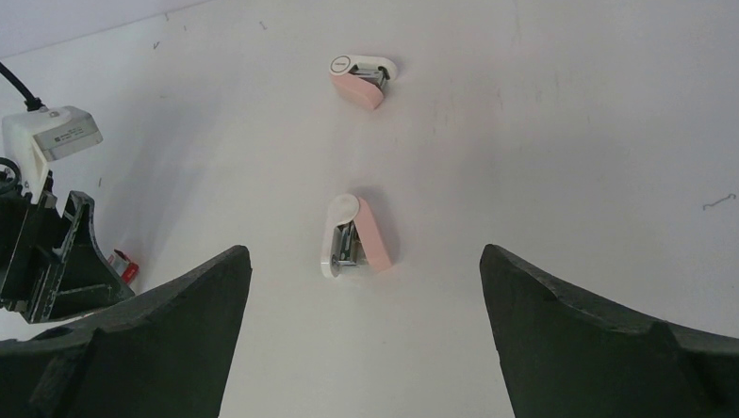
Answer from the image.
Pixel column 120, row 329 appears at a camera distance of 0.07 metres.
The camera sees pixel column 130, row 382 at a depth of 0.07 metres.
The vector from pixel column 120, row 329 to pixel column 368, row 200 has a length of 0.28 metres.
